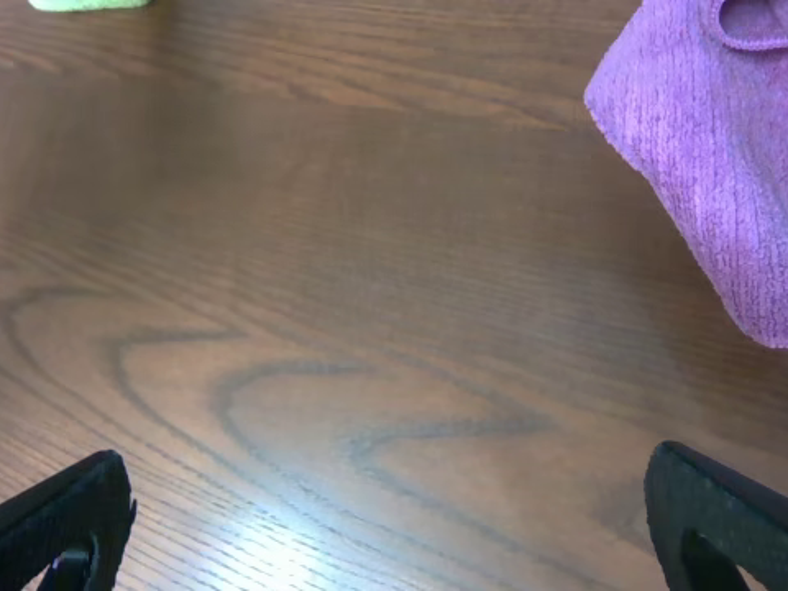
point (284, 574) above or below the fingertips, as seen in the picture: below
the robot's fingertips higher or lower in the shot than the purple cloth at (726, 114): lower
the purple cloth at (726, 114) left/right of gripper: right
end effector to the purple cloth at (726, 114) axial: 8 inches
